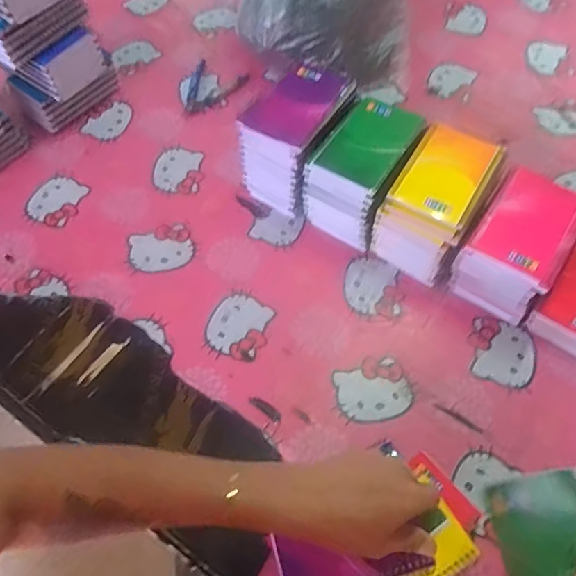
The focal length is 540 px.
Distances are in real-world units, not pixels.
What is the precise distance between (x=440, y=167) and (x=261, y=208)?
0.778ft

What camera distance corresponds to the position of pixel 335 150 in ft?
2.069

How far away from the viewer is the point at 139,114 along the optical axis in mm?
825

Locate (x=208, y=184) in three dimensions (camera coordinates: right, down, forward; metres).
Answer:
(-0.111, -0.144, 0.750)

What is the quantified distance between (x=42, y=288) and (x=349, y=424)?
41.0 cm

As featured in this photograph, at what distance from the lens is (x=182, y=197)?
29.15 inches

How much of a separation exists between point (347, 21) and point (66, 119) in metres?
0.435

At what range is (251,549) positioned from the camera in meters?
0.602

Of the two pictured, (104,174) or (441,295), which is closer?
(441,295)

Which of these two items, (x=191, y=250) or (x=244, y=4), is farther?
(x=244, y=4)

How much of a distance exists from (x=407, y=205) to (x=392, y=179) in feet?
0.125

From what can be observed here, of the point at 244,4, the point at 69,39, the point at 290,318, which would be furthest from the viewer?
the point at 244,4

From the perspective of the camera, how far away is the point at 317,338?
2.040 feet

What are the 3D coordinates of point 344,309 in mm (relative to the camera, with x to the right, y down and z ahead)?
(68, 26, 640)

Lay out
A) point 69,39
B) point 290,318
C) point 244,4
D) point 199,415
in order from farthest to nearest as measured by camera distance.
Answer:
1. point 244,4
2. point 69,39
3. point 290,318
4. point 199,415

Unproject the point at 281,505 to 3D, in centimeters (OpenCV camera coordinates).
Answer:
(-0.5, 16.0, 39.5)

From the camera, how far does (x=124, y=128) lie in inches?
32.10

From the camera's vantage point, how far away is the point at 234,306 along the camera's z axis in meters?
0.646

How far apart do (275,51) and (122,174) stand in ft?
0.918

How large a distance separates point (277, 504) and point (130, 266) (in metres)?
0.394

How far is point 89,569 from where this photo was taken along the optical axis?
1.300 meters

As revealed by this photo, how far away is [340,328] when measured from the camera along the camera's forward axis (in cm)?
62.7

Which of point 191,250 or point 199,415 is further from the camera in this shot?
point 191,250
